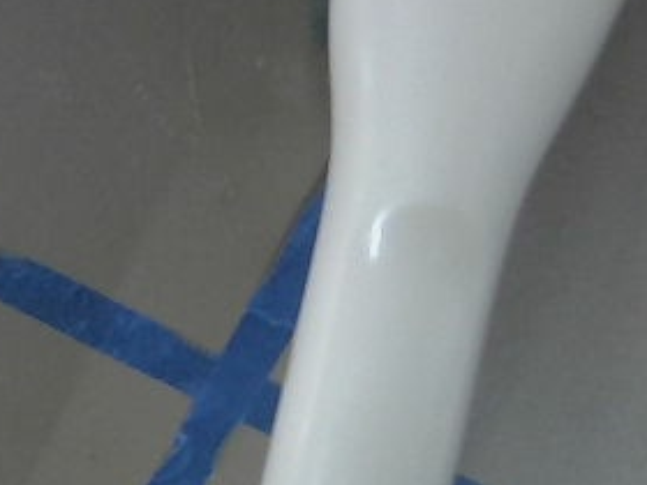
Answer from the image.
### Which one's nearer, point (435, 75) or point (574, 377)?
point (435, 75)

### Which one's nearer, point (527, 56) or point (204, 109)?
point (527, 56)

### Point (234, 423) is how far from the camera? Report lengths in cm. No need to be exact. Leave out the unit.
20

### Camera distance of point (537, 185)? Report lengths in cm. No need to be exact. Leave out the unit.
19

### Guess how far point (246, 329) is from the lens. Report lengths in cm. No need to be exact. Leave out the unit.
19

